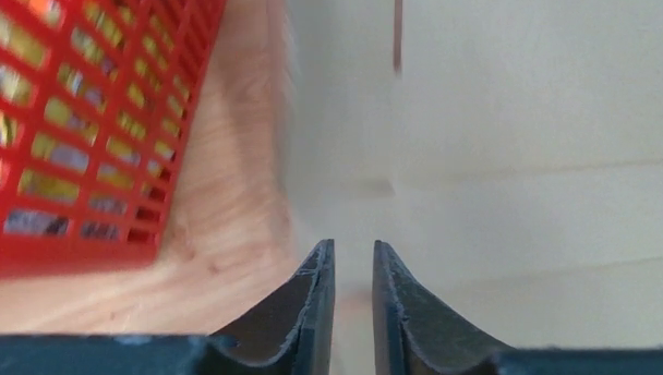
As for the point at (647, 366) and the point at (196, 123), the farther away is the point at (196, 123).
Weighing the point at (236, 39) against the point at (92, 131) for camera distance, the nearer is the point at (92, 131).
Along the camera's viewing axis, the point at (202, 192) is 344 mm out.
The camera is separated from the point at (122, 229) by 270 mm.
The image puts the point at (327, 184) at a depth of 330 mm.
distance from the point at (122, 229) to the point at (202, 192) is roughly 80 mm
